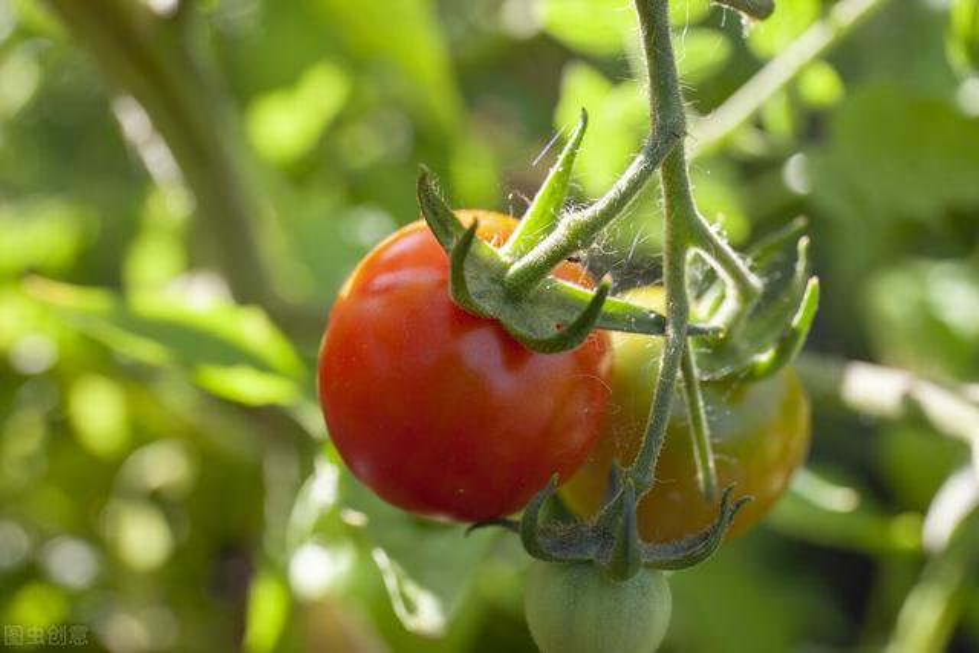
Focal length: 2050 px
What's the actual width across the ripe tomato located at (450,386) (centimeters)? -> Around 3.8 cm.
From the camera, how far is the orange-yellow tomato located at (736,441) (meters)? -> Around 0.281 m.
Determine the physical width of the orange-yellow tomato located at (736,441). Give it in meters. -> Around 0.033 m.
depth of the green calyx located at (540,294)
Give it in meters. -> Around 0.253 m.
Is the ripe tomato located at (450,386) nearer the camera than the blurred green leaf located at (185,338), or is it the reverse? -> The ripe tomato.
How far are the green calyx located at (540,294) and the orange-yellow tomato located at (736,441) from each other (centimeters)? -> Around 4.4 cm.
